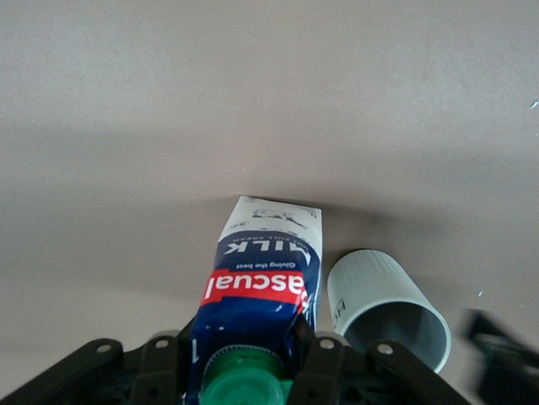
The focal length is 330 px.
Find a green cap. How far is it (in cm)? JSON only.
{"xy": [244, 375], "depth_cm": 11.6}
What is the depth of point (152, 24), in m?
0.271
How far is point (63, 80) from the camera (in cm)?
28.5
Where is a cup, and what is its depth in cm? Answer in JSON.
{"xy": [376, 304], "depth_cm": 23.6}
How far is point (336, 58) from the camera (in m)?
0.274
